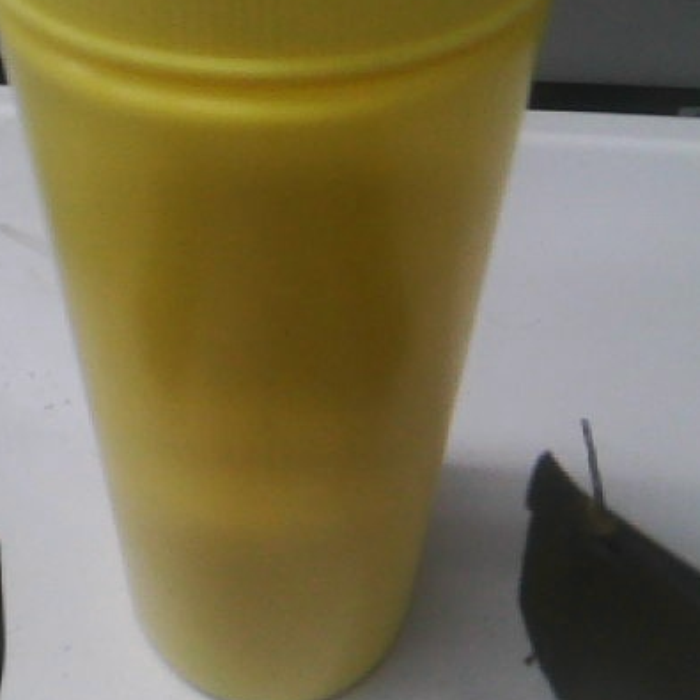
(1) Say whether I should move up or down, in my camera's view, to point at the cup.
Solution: Move up in the image.
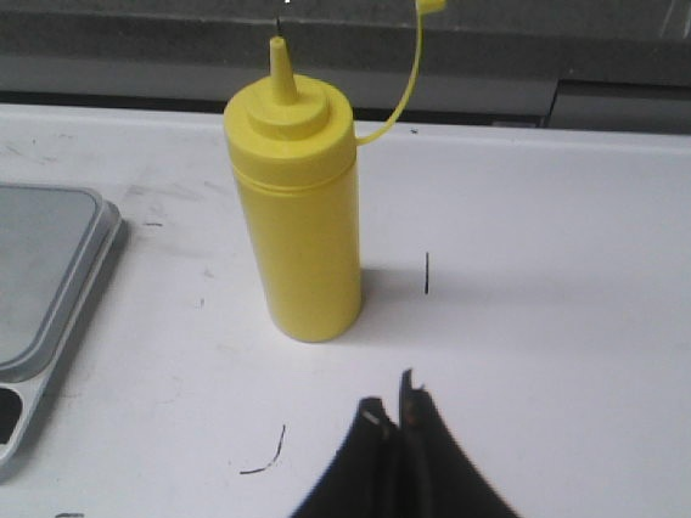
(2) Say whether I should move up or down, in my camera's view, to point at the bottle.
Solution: Move up in the image.
